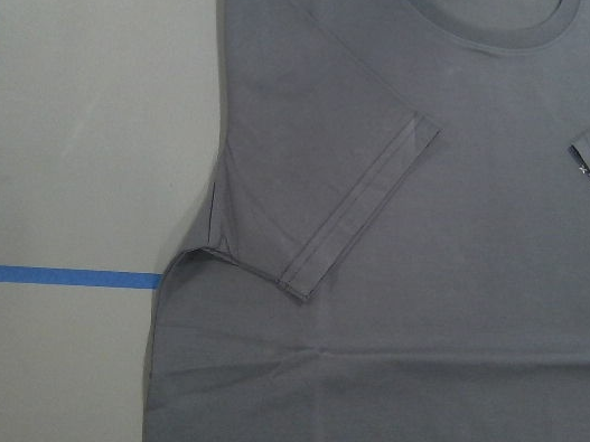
Question: distance from pixel <453, 100> to pixel <453, 290>, in centimeters? Tell me briefly.
Answer: Approximately 15.2 cm.

Question: How much distance separates the camera from pixel <342, 116>, in centimeters? Answer in a sentence.
Answer: It's about 39.0 cm away.

Question: What's the z-distance of pixel <108, 334> from the camera, in centimeters? Answer in a sentence.
Answer: I'd estimate 32.5 cm.

Question: How far is pixel <221, 105> located from pixel <342, 116>, in centimeters? Tell me briefly.
Answer: 8.9 cm or so.

